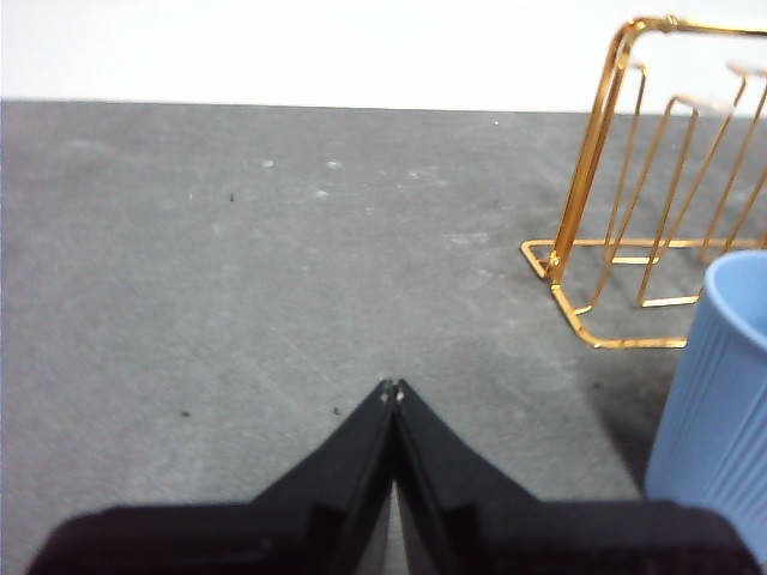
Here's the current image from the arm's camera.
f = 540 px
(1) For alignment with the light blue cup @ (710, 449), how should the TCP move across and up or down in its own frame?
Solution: Right: 11.9 centimetres and down: 5.7 centimetres.
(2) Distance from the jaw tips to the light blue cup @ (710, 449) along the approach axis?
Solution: 5.6 centimetres.
